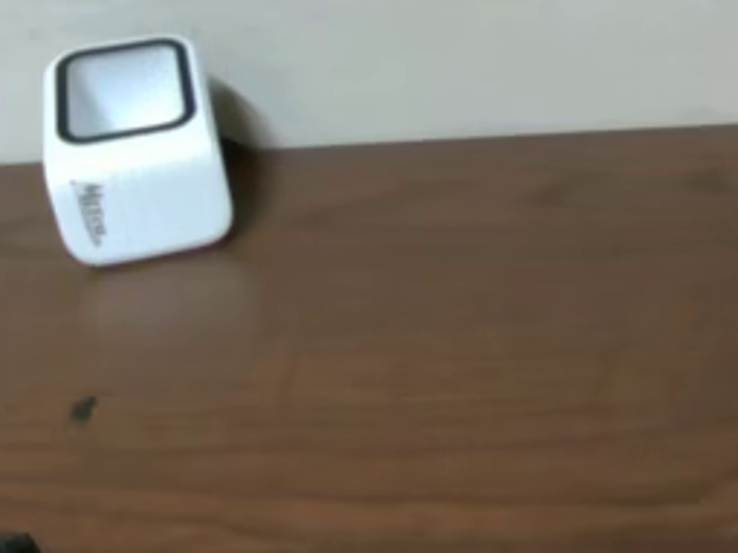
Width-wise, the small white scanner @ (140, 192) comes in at 0.085 meters.
